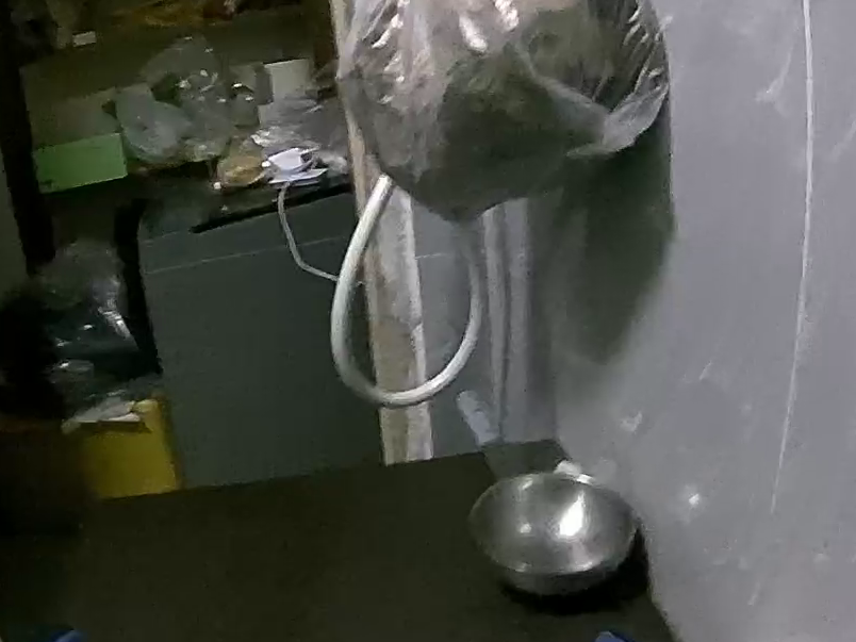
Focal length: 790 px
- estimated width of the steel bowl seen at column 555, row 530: 0.119m
